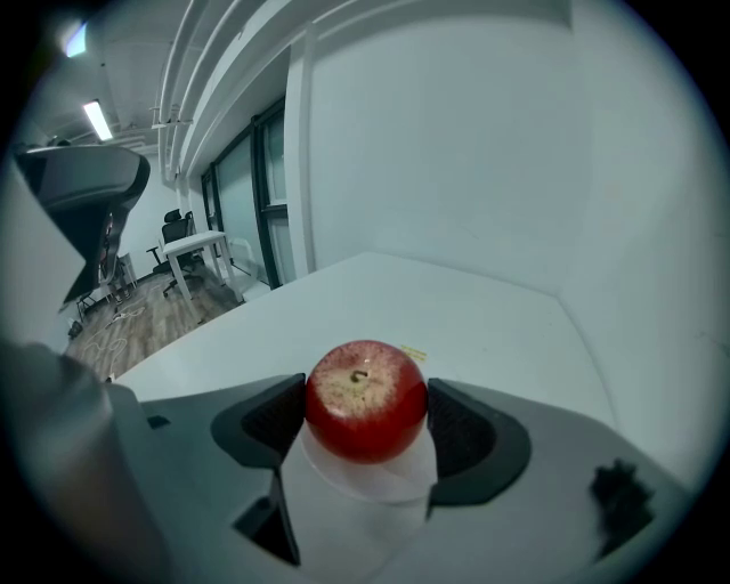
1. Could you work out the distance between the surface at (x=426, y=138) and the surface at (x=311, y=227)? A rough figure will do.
The distance from the surface at (x=426, y=138) to the surface at (x=311, y=227) is 56 cm.
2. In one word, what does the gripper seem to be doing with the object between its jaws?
Grasping
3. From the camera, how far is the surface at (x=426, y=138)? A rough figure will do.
The scene depth at the surface at (x=426, y=138) is 36 cm.
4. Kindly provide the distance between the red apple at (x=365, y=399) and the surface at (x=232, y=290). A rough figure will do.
The real-world distance between the red apple at (x=365, y=399) and the surface at (x=232, y=290) is approximately 240 cm.
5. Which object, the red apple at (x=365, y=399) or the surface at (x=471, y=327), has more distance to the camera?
Comparing the surface at (x=471, y=327) and the red apple at (x=365, y=399), the more distant object is the surface at (x=471, y=327).
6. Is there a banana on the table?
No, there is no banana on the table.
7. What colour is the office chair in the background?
Black
